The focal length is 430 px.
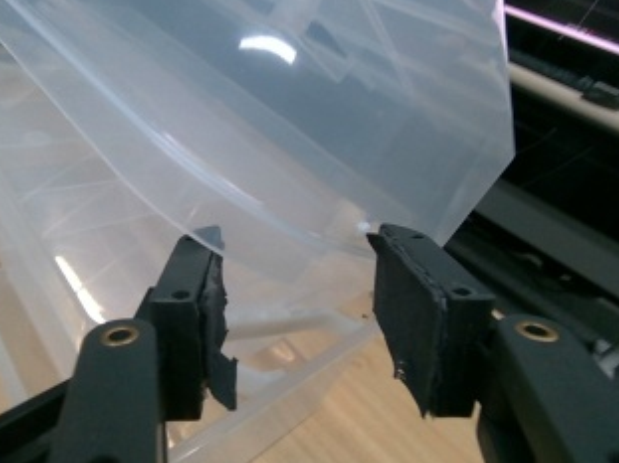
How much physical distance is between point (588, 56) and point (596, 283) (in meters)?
0.719

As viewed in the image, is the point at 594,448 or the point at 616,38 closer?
the point at 594,448

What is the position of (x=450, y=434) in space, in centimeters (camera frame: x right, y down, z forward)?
(9.6, 13.9, 30.8)

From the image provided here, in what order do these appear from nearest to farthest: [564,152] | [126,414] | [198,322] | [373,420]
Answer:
[126,414] < [198,322] < [373,420] < [564,152]

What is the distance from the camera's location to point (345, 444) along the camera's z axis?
0.886ft

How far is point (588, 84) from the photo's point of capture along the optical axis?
1.322 metres

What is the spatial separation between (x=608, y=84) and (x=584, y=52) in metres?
0.118

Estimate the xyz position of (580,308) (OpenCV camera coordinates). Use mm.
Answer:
(1078, 311, 1853)

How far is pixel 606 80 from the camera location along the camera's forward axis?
4.520 feet

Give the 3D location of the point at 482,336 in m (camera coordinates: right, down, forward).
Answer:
(0.029, 0.018, 0.076)

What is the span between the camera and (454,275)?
0.271 feet

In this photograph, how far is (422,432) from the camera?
0.300 metres

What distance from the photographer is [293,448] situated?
0.255m

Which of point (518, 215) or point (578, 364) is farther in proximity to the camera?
point (518, 215)

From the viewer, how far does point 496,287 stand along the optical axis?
1.778m

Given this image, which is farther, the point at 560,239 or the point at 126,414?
the point at 560,239

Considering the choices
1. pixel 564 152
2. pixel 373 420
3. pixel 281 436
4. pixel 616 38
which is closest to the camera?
pixel 281 436

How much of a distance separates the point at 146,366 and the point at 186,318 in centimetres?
1.4

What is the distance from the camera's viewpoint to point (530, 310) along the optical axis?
5.656ft

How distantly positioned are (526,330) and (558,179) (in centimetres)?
192.4

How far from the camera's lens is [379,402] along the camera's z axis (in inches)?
12.02

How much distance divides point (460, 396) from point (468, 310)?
1.7 centimetres

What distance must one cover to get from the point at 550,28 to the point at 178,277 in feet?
5.415
